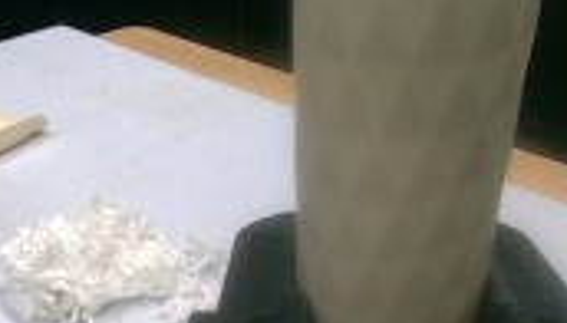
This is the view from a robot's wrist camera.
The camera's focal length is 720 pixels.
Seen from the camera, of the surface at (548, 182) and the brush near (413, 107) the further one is the surface at (548, 182).
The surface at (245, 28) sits 185.0cm from the camera.
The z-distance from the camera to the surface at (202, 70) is 73.3cm.
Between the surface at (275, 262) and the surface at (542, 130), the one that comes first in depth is the surface at (275, 262).
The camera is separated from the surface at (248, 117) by 59.9cm.
